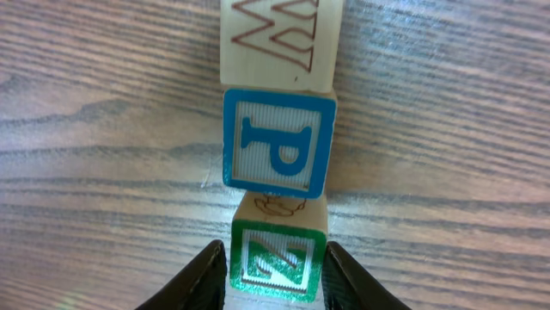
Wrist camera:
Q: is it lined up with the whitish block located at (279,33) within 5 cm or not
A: No.
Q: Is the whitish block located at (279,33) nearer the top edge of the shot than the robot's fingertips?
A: Yes.
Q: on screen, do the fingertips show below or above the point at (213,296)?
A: Above.
